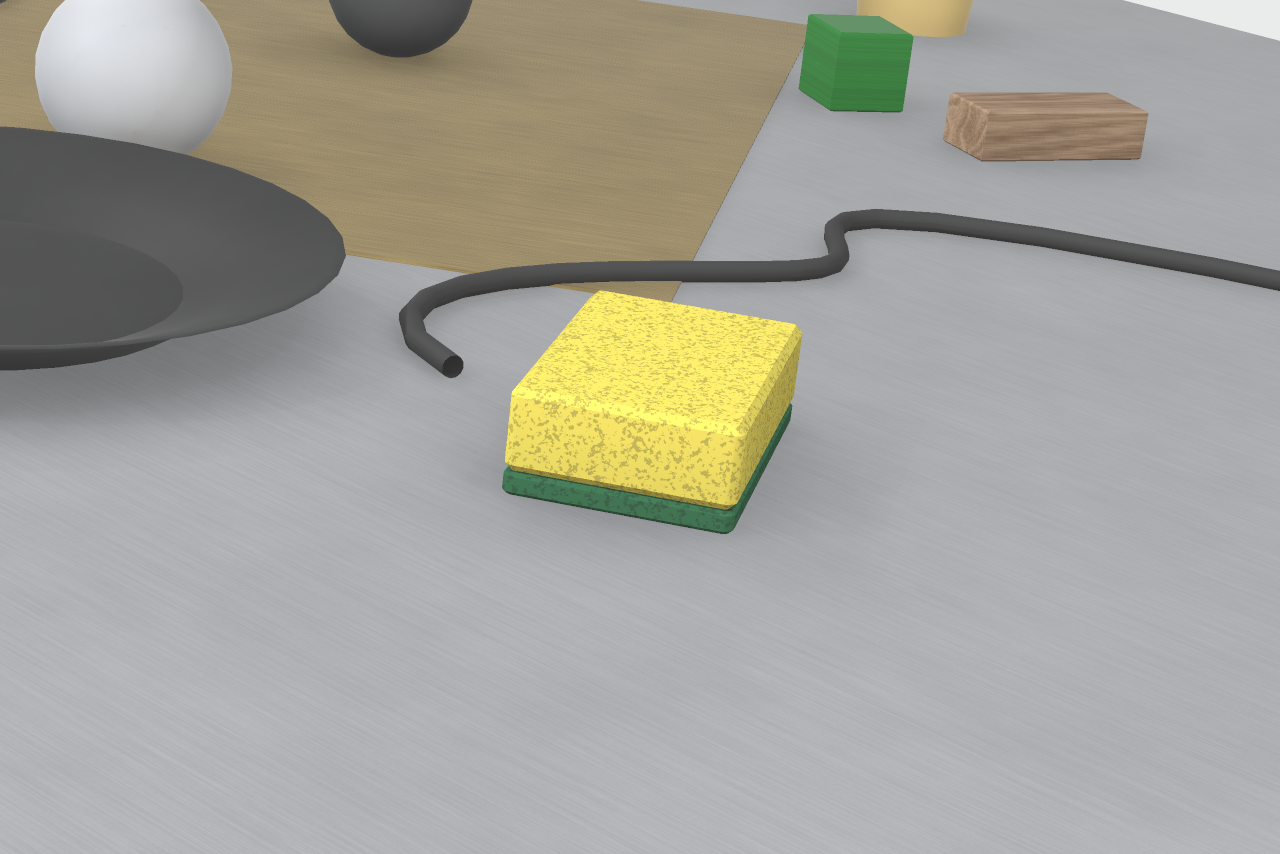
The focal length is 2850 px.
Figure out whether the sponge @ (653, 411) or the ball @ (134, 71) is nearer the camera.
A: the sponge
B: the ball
A: the sponge
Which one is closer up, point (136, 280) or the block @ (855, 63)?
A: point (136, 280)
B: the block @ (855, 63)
A: point (136, 280)
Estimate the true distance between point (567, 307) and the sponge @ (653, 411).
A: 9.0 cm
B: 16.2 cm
B: 16.2 cm
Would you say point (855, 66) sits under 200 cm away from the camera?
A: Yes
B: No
A: Yes
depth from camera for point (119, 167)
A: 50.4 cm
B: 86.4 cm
B: 86.4 cm
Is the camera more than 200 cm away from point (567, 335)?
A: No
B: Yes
A: No
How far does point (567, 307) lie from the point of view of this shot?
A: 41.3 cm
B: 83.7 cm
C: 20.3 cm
B: 83.7 cm
